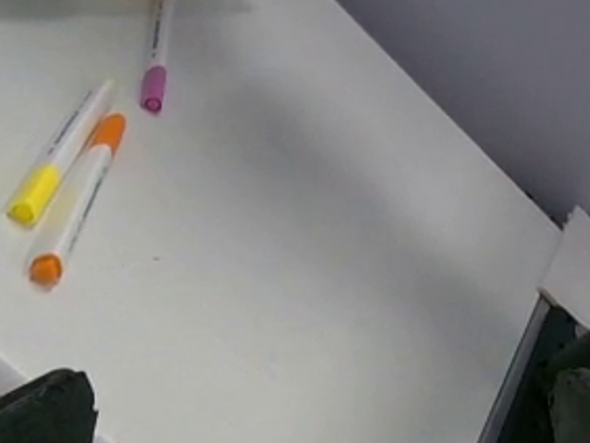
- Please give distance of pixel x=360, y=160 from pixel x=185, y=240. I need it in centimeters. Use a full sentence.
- The Euclidean distance from pixel x=360, y=160 to pixel x=185, y=240 measures 20cm.
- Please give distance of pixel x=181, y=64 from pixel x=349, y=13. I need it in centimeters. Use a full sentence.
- The Euclidean distance from pixel x=181, y=64 to pixel x=349, y=13 measures 32cm.
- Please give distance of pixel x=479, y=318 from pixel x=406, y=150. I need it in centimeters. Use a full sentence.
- The Euclidean distance from pixel x=479, y=318 to pixel x=406, y=150 measures 16cm.
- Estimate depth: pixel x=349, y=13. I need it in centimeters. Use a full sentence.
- The camera is separated from pixel x=349, y=13 by 82cm.
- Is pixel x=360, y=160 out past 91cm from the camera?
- no
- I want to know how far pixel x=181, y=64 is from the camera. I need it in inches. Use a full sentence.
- Pixel x=181, y=64 lies at roughly 21in from the camera.
